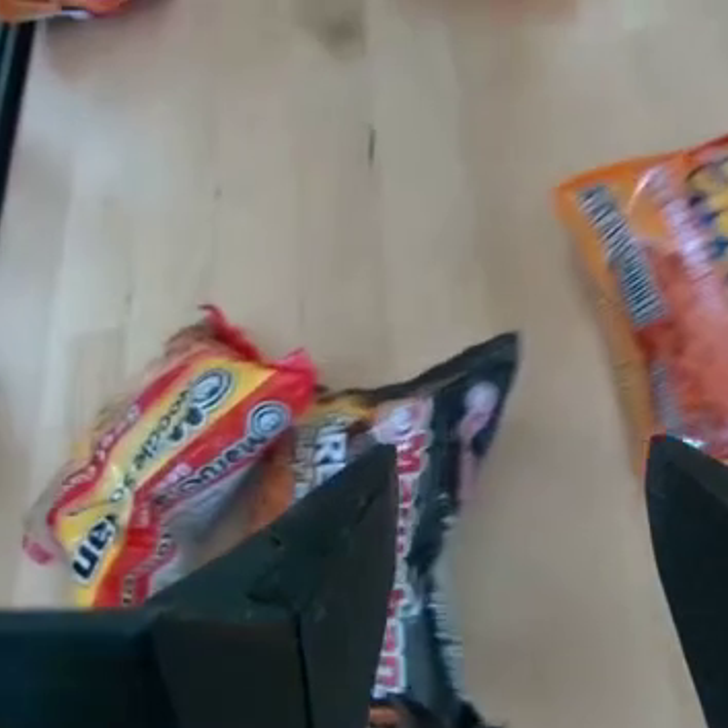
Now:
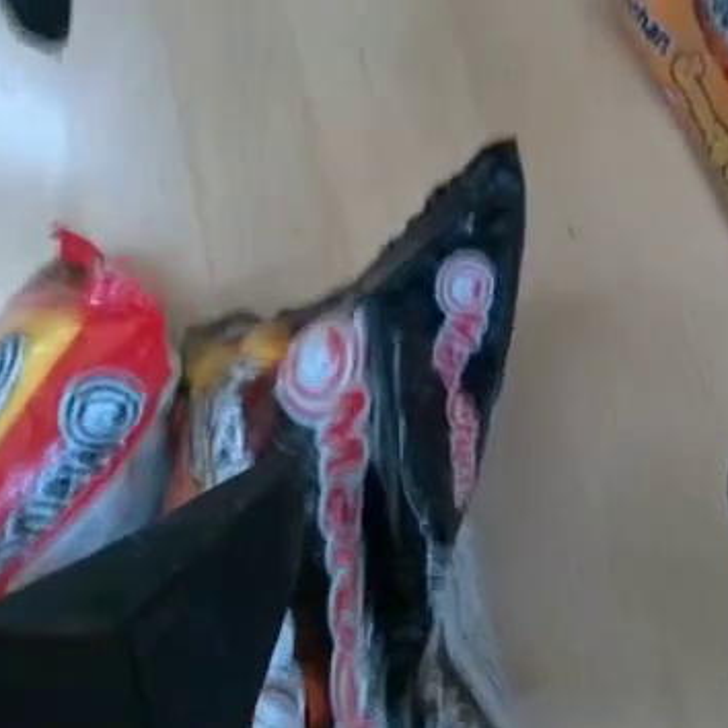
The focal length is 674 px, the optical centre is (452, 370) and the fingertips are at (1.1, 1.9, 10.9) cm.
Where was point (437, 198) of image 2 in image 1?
[469, 351]
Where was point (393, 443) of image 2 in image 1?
[439, 468]
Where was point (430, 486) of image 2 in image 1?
[453, 493]
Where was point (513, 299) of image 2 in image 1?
[507, 413]
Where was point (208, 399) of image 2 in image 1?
[313, 429]
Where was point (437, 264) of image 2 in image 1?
[471, 385]
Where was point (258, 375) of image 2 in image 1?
[355, 420]
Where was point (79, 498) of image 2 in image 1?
[237, 464]
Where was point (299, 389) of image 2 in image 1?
[391, 432]
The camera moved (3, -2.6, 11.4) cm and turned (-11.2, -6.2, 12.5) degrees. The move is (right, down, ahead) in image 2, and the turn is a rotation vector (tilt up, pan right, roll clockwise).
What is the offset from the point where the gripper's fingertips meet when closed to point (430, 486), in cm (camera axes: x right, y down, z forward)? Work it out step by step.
Same point in image 1: (453, 493)
Lens distortion: small
Corrected for the turn = (453, 493) rotated by (11.2, 6.2, -12.5) degrees = (537, 350)
Disparity in y = 350 - 486 = -136 px
Pixels from centre = 350 - 370 = -20 px
Depth = (focal length · move down - pixels from centre · move ahead) / disparity = (674 · (-2.6) - (-20) · 11.4) / (-136) = (-1752.4 - (-228)) / (-136) = -1524.4 / (-136) = 11.2 cm
Right of the camera = (x - centre x) · depth / focal length = (430 - 452) · 11.2 / 674 = -0.4 cm
Down from the camera = (y - centre y) · depth / focal length = (486 - 370) · 11.2 / 674 = 1.9 cm
From the fingertips = (right, down, depth) - fingertips = (-0.4, 1.9, 11.2) - (1.1, 1.9, 10.9) = (-1.5, 0.0, 0.3) cm
Between the fingers? yes
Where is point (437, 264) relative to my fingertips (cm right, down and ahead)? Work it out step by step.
Same point in image 1: (471, 385)
Lens distortion: small
Corrected for the turn = (471, 385) rotated by (11.2, 6.2, -12.5) degrees = (533, 240)
Disparity in x = 533 - 437 = 96 px
Pixels from centre = 533 - 452 = 81 px
Depth = (focal length · move right - pixels from centre · move ahead) / disparity = (674 · 3 - 81 · 11.4) / 96 = (2022 - 923.4) / 96 = 1098.6 / 96 = 11.4 cm
Right of the camera = (x - centre x) · depth / focal length = (437 - 452) · 11.4 / 674 = -0.3 cm
Down from the camera = (y - centre y) · depth / focal length = (264 - 370) · 11.4 / 674 = -1.8 cm
From the fingertips = (right, down, depth) - fingertips = (-0.3, -1.8, 11.4) - (1.1, 1.9, 10.9) = (-1.4, -3.7, 0.5) cm
Between the fingers? no
